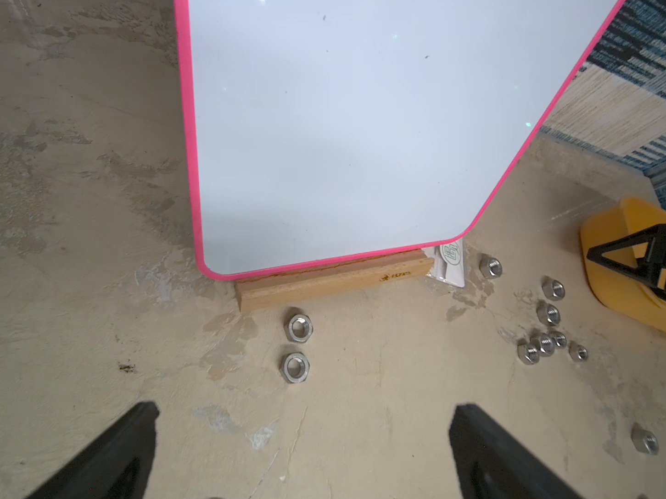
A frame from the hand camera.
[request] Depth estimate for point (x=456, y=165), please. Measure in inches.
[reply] Close to 10.0 in.
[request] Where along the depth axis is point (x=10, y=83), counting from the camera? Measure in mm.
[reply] Around 273 mm.
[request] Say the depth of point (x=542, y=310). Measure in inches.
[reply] That's 16.4 in.
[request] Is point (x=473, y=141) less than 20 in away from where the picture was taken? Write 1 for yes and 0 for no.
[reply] 1
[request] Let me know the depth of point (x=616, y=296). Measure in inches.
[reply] 17.9 in, roughly.
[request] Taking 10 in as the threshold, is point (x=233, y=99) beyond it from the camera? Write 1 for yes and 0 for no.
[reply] 0
